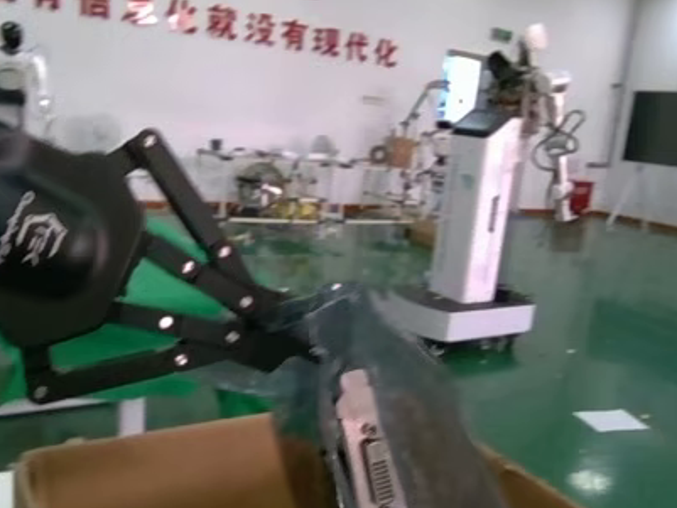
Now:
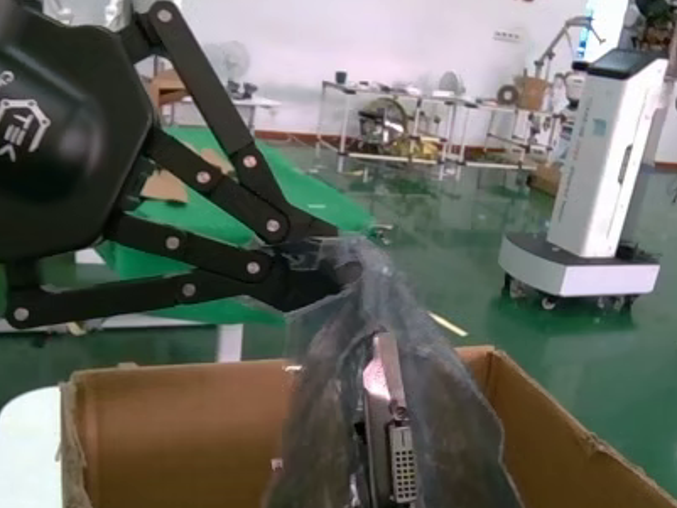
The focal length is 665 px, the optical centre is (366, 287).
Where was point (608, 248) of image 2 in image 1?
[487, 293]
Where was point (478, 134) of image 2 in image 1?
[355, 192]
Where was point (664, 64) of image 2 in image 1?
[518, 123]
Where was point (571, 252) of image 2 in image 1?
[453, 299]
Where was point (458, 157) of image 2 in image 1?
[337, 216]
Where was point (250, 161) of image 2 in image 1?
[225, 251]
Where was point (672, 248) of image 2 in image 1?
[543, 289]
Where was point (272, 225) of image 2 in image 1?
[246, 301]
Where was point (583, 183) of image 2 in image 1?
[458, 233]
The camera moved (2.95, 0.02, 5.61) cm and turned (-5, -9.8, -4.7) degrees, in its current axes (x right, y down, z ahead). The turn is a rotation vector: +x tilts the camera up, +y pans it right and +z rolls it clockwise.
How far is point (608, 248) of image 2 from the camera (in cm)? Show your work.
Same point in image 1: (487, 293)
Lens distortion: small
Without the rotation = (487, 293) rotated by (5, 9.8, 4.7) degrees = (611, 249)
Shift in x = 611 − 608 = 3 px, too small to triangulate
Estimated depth ≈ 309.1 cm
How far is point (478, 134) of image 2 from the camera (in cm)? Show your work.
Same point in image 1: (355, 192)
Lens distortion: small
Without the rotation = (355, 192) rotated by (5, 9.8, 4.7) degrees = (481, 134)
Shift in x = 481 − 478 = 3 px, too small to triangulate
Estimated depth ≈ 644.4 cm
